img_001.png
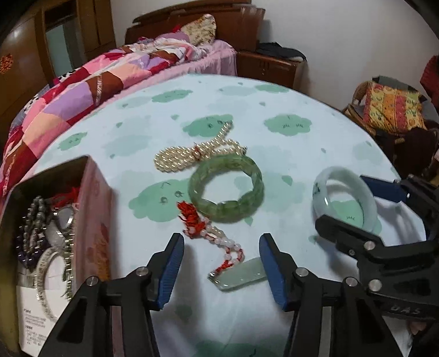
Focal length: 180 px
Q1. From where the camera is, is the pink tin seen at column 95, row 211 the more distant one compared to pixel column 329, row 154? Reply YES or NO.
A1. NO

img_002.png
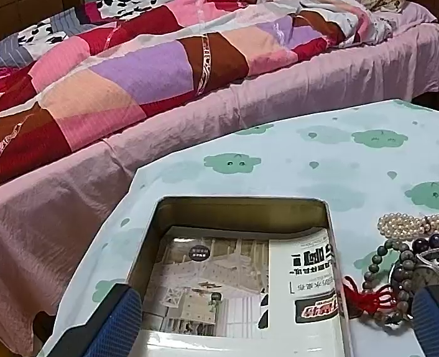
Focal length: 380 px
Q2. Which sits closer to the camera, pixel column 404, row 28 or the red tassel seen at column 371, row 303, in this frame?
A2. The red tassel seen at column 371, row 303

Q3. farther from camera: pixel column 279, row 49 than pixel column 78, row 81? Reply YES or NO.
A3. YES

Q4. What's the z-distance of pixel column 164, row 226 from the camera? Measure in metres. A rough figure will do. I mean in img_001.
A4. ~0.14 m

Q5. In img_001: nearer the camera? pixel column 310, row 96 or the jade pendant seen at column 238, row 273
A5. The jade pendant seen at column 238, row 273

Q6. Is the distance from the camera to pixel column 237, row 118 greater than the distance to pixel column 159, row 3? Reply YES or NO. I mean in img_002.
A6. NO

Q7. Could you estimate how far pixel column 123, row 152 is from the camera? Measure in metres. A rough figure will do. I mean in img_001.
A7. ~0.19 m

